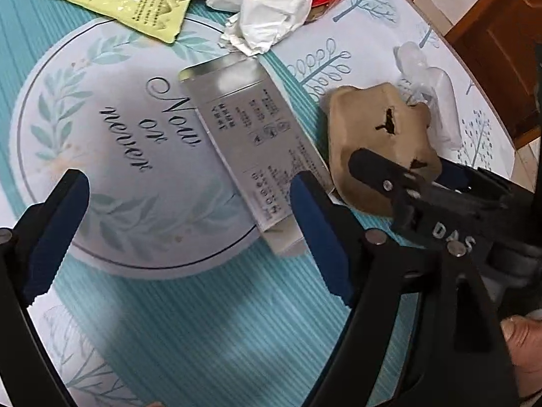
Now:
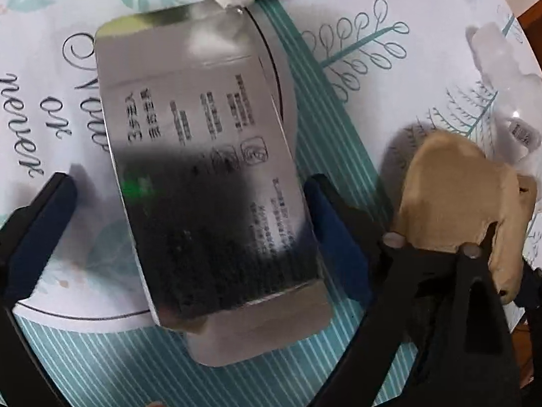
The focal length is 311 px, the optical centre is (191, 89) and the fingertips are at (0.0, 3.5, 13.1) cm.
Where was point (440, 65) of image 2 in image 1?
[374, 73]
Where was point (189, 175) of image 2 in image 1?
[256, 142]
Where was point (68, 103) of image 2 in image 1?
[160, 121]
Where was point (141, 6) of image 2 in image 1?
[192, 59]
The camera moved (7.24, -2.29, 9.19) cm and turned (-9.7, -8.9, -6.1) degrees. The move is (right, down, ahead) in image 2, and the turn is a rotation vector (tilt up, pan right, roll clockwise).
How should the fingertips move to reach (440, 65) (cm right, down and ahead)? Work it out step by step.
Match in image 1: (374, 73)
Lens distortion: too large to triangulate
Depth ≈ 15.5 cm
Right of the camera ≈ 16.4 cm
Down from the camera ≈ -1.6 cm
Offset = (right, down, depth) - fingertips = (16.4, -1.6, 15.5) - (0.0, 3.5, 13.1) = (16.4, -5.1, 2.4) cm
Between the fingers? no
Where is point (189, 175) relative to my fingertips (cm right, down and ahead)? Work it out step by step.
Match in image 1: (256, 142)
Lens distortion: small
With the camera's turn undone = (256, 142) rotated by (9.7, 8.9, 6.1) degrees = (304, 99)
Parallax in x = 304 - 189 = 115 px
Pixels from centre = 304 - 191 = 113 px
Depth = (focal length × move right - pixels from centre × move ahead) / parallax = (311 × 7.24 - 113 × 9.19) / 115 = (2251.64 - 1038.47) / 115 = 1213.17 / 115 = 10.5 cm
Right of the camera = (x - centre x) × depth / focal length = (189 - 191) × 10.5 / 311 = -0.1 cm
Down from the camera = (y - centre y) × depth / focal length = (175 - 89) × 10.5 / 311 = 2.9 cm
Offset = (right, down, depth) - fingertips = (-0.1, 2.9, 10.5) - (0.0, 3.5, 13.1) = (-0.1, -0.6, -2.6) cm
Between the fingers? maybe
